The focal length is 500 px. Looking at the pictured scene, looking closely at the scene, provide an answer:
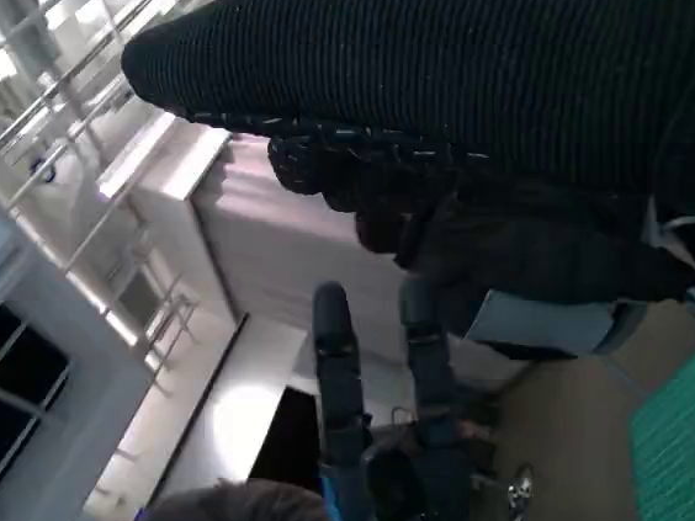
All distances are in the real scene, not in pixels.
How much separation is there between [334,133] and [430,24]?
2.0 cm

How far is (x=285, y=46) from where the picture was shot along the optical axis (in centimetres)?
7.2

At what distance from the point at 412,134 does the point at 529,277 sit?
0.83 metres

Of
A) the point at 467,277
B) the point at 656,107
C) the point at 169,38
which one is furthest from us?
the point at 467,277

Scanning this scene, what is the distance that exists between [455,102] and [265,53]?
29mm

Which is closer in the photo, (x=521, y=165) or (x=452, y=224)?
(x=521, y=165)

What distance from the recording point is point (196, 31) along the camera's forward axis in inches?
3.06

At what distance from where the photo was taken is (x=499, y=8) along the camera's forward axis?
0.199 ft

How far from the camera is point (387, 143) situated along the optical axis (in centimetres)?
7.3

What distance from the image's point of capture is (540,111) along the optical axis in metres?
0.06

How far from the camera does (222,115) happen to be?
0.08m

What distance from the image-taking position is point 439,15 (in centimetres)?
6.3

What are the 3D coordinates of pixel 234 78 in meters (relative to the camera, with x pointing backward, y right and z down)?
(-0.077, -0.018, -0.028)

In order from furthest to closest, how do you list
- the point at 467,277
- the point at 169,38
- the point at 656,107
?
1. the point at 467,277
2. the point at 169,38
3. the point at 656,107

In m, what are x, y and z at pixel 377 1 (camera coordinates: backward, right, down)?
(-0.066, 0.004, -0.035)

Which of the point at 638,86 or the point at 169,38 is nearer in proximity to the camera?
the point at 638,86

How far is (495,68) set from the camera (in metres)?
0.06

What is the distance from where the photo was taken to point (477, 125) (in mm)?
65

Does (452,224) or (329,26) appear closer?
(329,26)

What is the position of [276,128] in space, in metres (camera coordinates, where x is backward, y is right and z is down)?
(-0.080, -0.011, -0.021)

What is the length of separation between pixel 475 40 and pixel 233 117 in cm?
4.0
